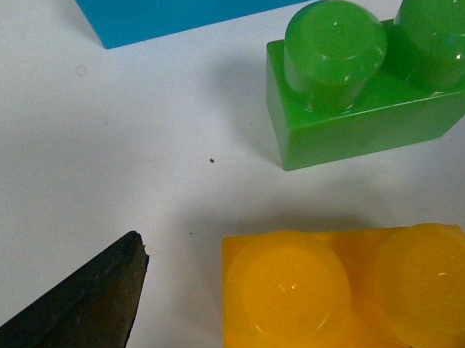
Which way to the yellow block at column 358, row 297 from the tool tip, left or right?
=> right
